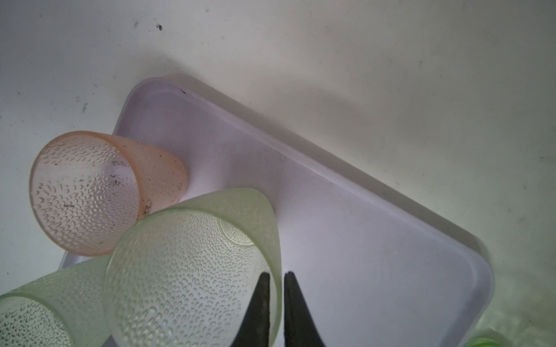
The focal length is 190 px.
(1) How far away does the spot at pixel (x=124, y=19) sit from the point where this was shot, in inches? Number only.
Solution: 7.4
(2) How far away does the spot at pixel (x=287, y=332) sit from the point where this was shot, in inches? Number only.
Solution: 2.7
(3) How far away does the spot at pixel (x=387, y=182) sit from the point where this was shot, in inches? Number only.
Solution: 7.3
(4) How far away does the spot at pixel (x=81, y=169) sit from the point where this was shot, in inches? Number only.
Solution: 5.7
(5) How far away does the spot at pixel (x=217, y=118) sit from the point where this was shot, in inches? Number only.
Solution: 7.3
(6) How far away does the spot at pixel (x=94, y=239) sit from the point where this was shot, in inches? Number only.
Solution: 5.3
